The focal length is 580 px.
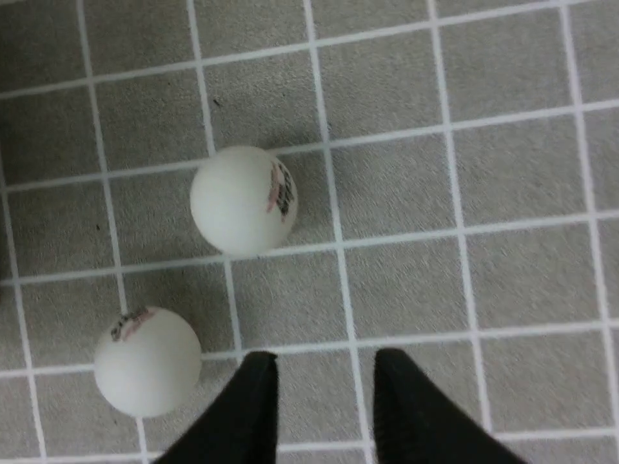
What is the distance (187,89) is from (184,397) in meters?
0.13

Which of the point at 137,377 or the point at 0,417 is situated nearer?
the point at 137,377

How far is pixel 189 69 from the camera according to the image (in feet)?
0.81

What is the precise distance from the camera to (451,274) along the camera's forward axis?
0.23m

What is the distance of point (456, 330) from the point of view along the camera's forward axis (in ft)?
0.77

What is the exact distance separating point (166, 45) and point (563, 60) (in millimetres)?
160

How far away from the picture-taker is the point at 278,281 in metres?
0.24

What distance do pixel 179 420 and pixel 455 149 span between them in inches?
6.34

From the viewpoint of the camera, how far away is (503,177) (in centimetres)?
23.2

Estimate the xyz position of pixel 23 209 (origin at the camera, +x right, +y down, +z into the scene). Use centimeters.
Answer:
(-12.5, -1.0, 25.5)

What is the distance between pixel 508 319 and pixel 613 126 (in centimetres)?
8.4

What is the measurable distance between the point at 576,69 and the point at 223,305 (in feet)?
0.55

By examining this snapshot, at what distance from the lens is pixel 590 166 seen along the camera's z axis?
228mm

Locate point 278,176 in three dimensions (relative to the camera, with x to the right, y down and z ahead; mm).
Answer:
(-11, -20, 214)

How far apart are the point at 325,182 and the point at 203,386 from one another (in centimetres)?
10.1

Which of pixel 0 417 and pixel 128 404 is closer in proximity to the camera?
pixel 128 404

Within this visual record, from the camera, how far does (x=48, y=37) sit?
254mm

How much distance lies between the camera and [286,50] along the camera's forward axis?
0.794 ft

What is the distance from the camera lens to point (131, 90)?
0.819 feet

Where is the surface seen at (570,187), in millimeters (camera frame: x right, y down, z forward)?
(101, -17, 229)
